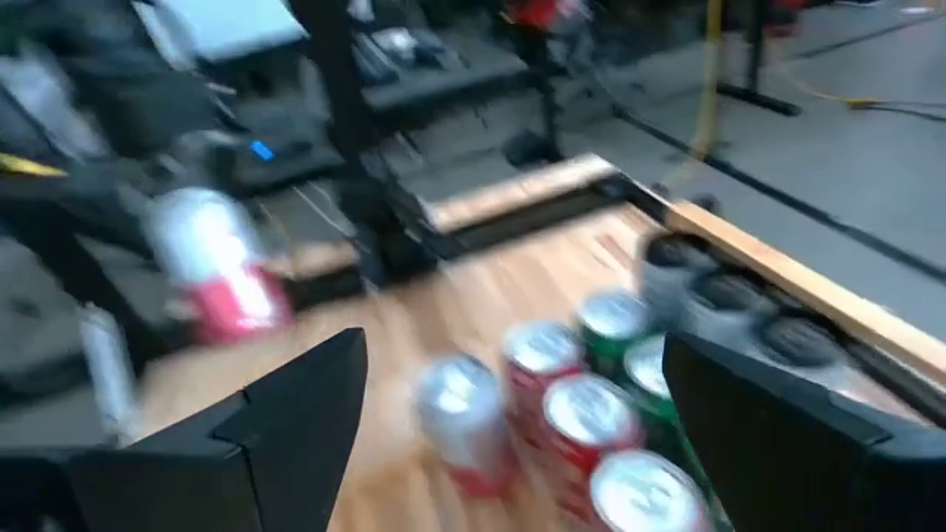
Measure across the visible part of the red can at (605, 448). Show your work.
Actual span ≈ 5.7 cm
Endpoints: (550, 451), (640, 447)
Apparent span = √((640 - 550)² + (451 - 447)²) = 90 px
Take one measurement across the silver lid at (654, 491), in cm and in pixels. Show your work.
Actual span ≈ 5.7 cm
Endpoints: (590, 491), (696, 491)
Apparent span = 696 - 590 = 106 px
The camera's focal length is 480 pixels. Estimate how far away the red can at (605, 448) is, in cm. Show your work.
Depth = focal length · actual span / apparent span = 480 · 5.7 / 90 = 30.4 cm
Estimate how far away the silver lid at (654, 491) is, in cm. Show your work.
Depth = focal length · actual span / apparent span = 480 · 5.7 / 106 = 25.8 cm
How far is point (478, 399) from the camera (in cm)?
34.1
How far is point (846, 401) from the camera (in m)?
0.072
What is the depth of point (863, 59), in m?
3.243
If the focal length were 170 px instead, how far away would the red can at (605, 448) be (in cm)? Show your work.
Depth = focal length · actual span / apparent span = 170 · 5.7 / 90 = 10.8 cm
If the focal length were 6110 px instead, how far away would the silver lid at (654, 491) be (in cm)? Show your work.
Depth = focal length · actual span / apparent span = 6110 · 5.7 / 106 = 328.6 cm
